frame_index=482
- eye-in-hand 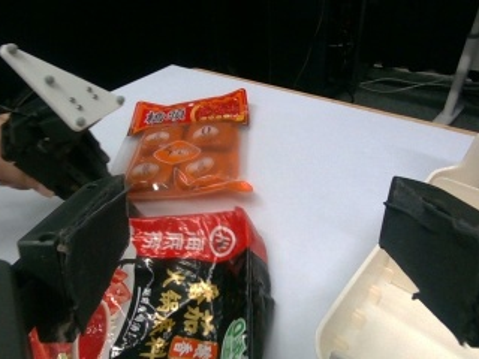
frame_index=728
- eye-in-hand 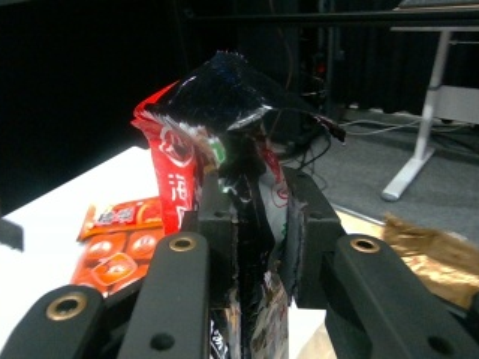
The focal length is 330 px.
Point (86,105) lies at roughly 130.5 centimeters from the camera.
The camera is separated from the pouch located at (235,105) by 9.2 centimeters.
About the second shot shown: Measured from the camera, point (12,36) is 103.0 centimeters away.
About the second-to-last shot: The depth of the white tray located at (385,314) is 24.4 centimeters.
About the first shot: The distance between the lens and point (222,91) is 59.8 centimeters.
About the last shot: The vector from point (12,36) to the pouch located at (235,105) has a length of 128.3 centimeters.
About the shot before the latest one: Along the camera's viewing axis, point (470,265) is 6.8 centimeters out.
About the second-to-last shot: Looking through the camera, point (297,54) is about 160.2 centimeters away.
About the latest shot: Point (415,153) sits 164.8 centimeters from the camera.
